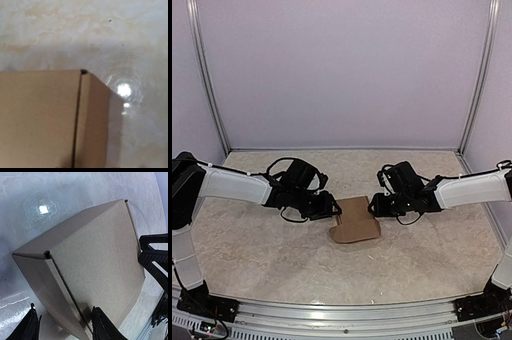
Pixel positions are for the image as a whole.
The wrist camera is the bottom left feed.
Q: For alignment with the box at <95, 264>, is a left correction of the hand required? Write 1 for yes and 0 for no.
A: 0
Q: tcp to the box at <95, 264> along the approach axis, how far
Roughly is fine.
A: Looks like 2 cm.
